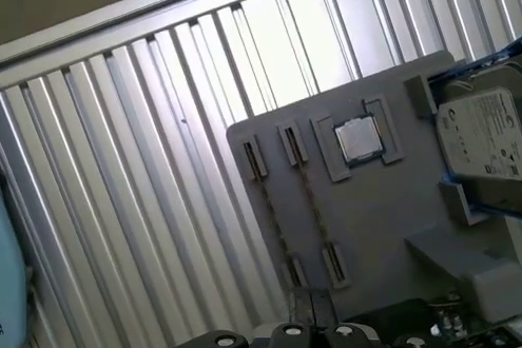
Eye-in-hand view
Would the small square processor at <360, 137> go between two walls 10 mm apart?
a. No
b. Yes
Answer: a
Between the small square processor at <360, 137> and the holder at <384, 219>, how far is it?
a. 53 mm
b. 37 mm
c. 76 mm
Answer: c
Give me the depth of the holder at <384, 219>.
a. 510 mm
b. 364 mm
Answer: b
